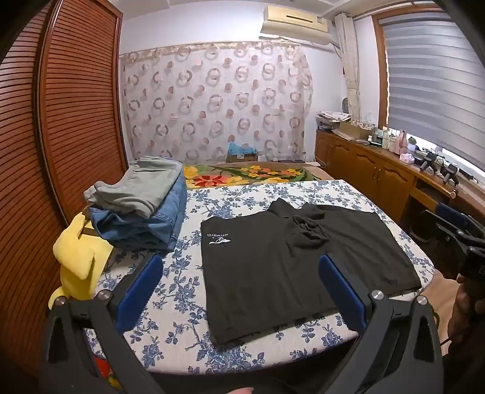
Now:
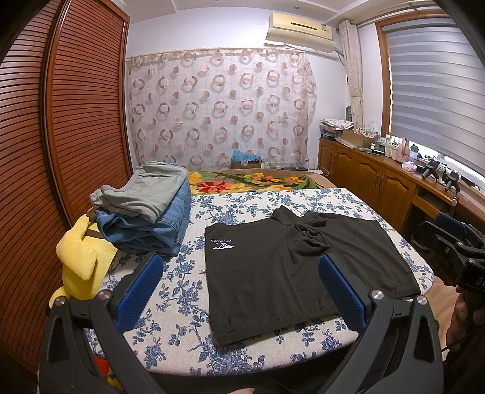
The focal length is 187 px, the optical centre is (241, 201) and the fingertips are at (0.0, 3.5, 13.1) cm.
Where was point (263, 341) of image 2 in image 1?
[262, 338]
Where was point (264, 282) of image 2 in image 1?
[262, 277]
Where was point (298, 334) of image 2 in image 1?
[298, 330]
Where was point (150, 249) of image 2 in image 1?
[145, 246]
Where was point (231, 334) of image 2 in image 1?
[229, 332]
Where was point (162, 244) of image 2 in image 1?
[157, 240]
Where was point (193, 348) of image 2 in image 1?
[191, 346]
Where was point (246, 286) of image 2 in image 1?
[244, 282]
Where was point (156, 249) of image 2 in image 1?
[151, 245]
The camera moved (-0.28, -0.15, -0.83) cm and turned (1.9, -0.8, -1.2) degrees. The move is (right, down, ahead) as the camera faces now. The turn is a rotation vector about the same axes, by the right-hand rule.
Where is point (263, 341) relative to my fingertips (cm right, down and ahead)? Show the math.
In image 1: (262, 338)
Lens distortion: too large to triangulate
Estimated depth ≈ 18.8 cm
Right of the camera ≈ 2.8 cm
Down from the camera ≈ 18.0 cm
From the fingertips = (right, down, depth) - fingertips = (2.8, 18.0, 18.8) - (0.0, 3.5, 13.1) = (2.8, 14.5, 5.7) cm
Would the fingertips close on that exact spot? no
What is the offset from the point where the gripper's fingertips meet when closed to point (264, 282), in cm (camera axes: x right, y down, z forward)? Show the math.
In image 1: (262, 277)
Lens distortion: small
With the camera's turn undone = (262, 277) rotated by (-1.9, 0.8, 1.2) degrees = (263, 285)
Disparity in y = 285 - 282 = 3 px, too small to triangulate
Estimated depth ≈ 27.2 cm
Right of the camera ≈ 3.6 cm
Down from the camera ≈ 12.7 cm
From the fingertips = (right, down, depth) - fingertips = (3.6, 12.7, 27.2) - (0.0, 3.5, 13.1) = (3.6, 9.2, 14.1) cm
Would the fingertips close on that exact spot? no
